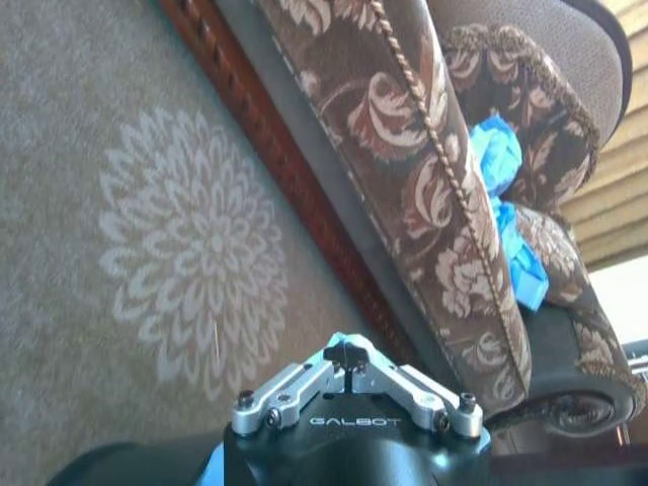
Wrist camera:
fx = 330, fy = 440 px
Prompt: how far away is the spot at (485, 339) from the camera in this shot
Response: Around 87.5 centimeters.

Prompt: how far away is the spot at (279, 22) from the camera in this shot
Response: Around 50.5 centimeters.

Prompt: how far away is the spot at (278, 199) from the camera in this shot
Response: Around 88.6 centimeters.

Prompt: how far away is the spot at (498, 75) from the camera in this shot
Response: Around 112.7 centimeters.

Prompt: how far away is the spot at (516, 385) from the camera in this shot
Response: Around 100.5 centimeters.

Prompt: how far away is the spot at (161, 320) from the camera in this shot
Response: Around 53.8 centimeters.

